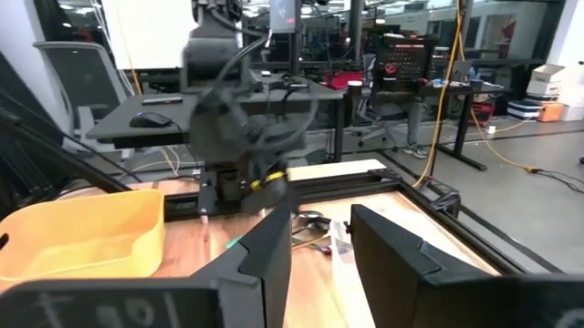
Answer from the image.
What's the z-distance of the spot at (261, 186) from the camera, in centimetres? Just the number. 34.1
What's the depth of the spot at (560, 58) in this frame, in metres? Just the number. 4.196
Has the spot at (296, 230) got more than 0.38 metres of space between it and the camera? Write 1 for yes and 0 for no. 1
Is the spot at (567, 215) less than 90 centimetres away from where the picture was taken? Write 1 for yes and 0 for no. 0
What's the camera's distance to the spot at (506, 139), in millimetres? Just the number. 3621
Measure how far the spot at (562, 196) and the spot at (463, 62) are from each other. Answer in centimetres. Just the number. 141.0
